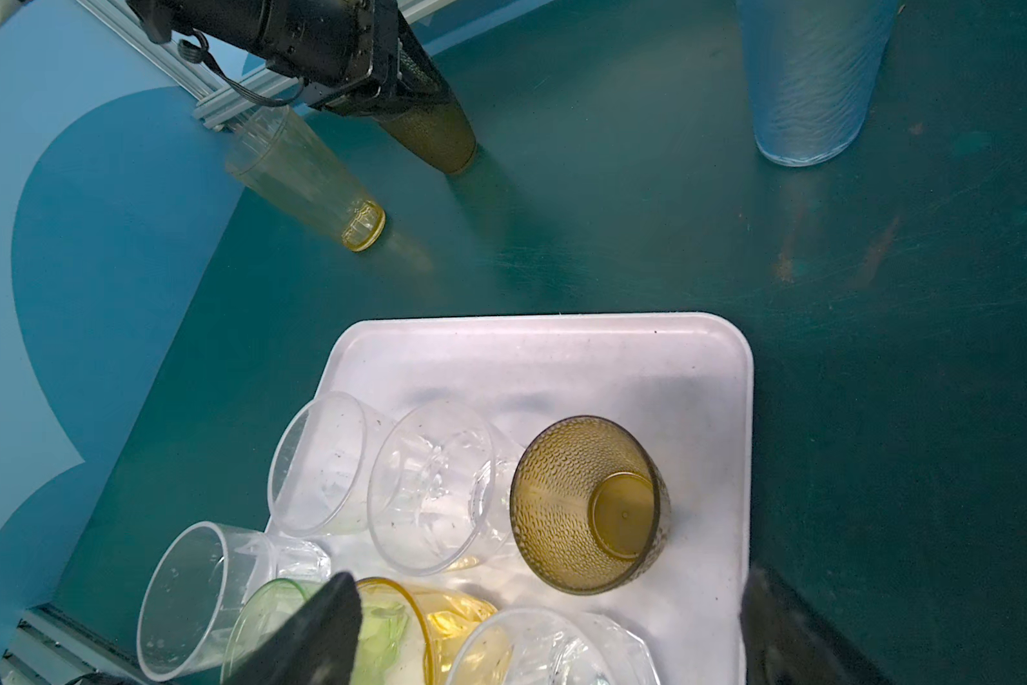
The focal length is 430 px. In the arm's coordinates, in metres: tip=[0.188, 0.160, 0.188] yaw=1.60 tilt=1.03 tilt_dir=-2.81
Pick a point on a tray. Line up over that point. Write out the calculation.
Tray: pixel (655, 371)
Where the gripper would land: (683, 588)
Error right in the picture ~ 0.002 m
Error up in the picture ~ 0.121 m
Picture right, in the arm's axes = (cos(yaw), sin(yaw)) = (cos(1.60), sin(1.60)) = (-0.029, 1.000)
Picture up, in the arm's axes = (-sin(yaw), cos(yaw)) = (-1.000, -0.029)
Move = error right * picture right + error up * picture up = 0.002 * (-0.029, 1.000) + 0.121 * (-1.000, -0.029) = (-0.121, -0.002) m
New position = tip + move = (0.188, 0.160) + (-0.121, -0.002) = (0.067, 0.158) m
Distance to move = sqrt((-0.121)**2 + (-0.002)**2) = 0.121 m
Lined up before the move (within 0.02 m)? 0.121 >= 0.02, so no
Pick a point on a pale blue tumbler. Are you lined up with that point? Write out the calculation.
Pale blue tumbler: pixel (814, 32)
Where the gripper would land: (683, 588)
Error right in the picture ~ 0.123 m
Error up in the picture ~ 0.241 m
Picture right, in the arm's axes = (cos(yaw), sin(yaw)) = (cos(1.60), sin(1.60)) = (-0.029, 1.000)
Picture up, in the arm's axes = (-sin(yaw), cos(yaw)) = (-1.000, -0.029)
Move = error right * picture right + error up * picture up = 0.123 * (-0.029, 1.000) + 0.241 * (-1.000, -0.029) = (-0.245, 0.116) m
New position = tip + move = (0.188, 0.160) + (-0.245, 0.116) = (-0.057, 0.276) m
Distance to move = sqrt((-0.245)**2 + 0.116**2) = 0.271 m
Lined up (within 0.02 m)? 0.271 >= 0.02, so no
